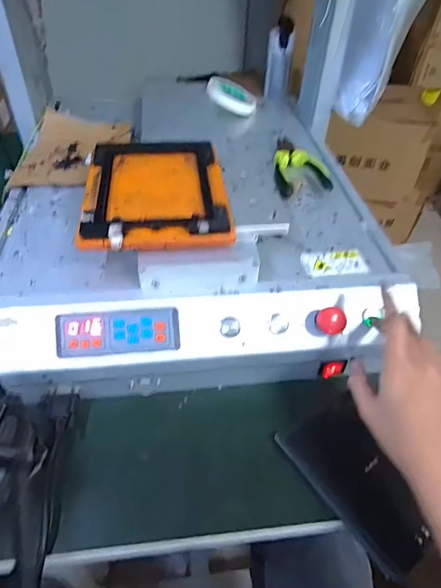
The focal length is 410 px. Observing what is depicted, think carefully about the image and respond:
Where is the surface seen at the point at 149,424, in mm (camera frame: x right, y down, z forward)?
(-77, 142, 450)

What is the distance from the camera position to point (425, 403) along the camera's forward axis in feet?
1.07

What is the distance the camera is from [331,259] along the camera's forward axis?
46.2 centimetres

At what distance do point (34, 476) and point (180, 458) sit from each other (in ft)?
0.46

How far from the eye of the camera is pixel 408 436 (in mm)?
328

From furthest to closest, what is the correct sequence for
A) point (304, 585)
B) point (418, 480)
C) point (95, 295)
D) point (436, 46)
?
1. point (436, 46)
2. point (304, 585)
3. point (95, 295)
4. point (418, 480)

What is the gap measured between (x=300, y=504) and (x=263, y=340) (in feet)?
0.52

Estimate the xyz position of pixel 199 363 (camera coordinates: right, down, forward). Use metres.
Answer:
(-0.021, 0.071, 0.420)

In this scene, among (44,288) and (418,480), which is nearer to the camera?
(418,480)

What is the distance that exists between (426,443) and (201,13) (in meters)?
2.11

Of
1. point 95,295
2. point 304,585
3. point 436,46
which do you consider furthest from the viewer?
point 436,46

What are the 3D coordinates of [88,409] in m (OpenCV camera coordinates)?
(-0.144, 0.126, 0.453)

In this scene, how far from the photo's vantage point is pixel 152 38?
1.81 meters

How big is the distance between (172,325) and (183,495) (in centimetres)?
16.5

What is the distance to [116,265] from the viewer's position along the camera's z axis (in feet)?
1.46

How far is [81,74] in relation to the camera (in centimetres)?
165.1

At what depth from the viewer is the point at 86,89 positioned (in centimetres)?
170.0

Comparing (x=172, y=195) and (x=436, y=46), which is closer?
(x=172, y=195)

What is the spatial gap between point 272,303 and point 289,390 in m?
0.12

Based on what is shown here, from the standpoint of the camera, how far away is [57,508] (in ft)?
1.25

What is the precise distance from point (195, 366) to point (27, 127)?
497 millimetres

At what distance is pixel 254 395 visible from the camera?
1.564 feet

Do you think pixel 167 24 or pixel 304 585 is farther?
pixel 167 24
